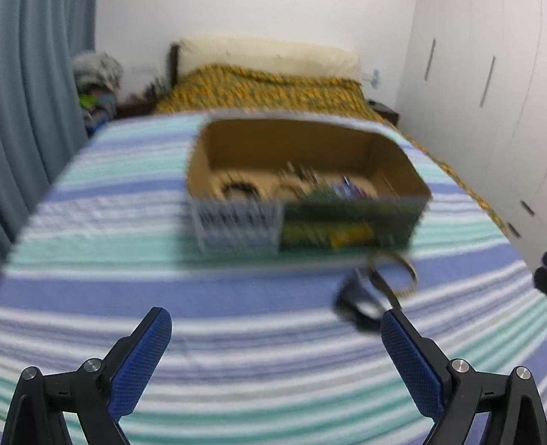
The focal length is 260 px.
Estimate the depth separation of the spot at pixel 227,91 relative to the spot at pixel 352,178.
Around 133 centimeters
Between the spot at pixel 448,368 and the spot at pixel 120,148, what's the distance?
Around 62 centimeters
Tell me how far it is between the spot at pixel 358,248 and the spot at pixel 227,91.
Around 184 centimeters
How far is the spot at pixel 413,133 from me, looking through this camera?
Around 226 centimeters
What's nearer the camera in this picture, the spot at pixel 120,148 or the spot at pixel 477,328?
The spot at pixel 477,328
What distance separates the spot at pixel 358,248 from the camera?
Around 31 centimeters
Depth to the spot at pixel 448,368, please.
Around 6 centimeters
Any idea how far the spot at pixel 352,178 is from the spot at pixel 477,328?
Around 32 centimeters
